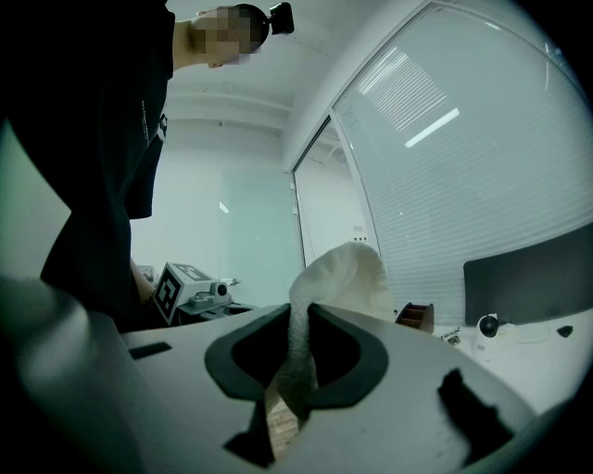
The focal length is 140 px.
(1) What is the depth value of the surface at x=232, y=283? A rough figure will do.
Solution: approximately 127 cm
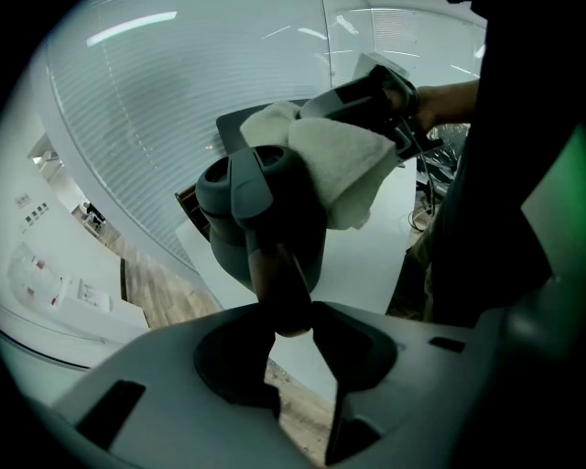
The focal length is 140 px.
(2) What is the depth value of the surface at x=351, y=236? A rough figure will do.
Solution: approximately 31 cm
